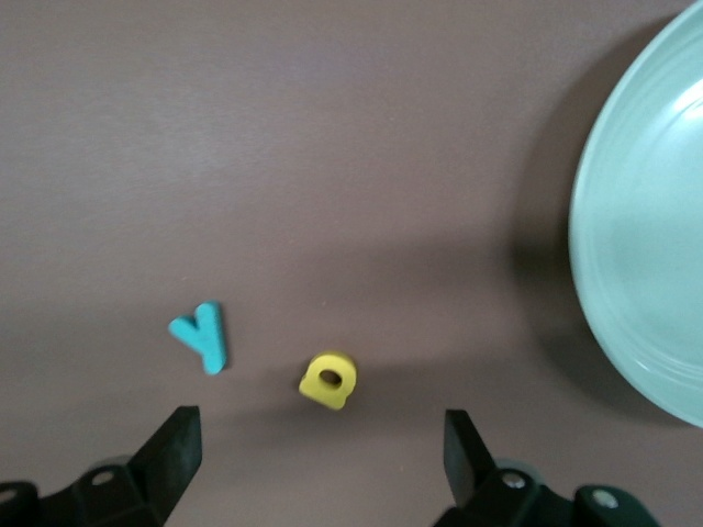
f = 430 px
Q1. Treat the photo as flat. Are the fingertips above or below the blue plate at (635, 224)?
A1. below

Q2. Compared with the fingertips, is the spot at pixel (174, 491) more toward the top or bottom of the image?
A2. bottom

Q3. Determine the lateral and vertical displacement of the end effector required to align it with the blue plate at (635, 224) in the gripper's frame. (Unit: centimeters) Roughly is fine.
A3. 14 cm right, 7 cm up

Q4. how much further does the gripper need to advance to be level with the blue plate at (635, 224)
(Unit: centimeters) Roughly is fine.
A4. about 4 cm

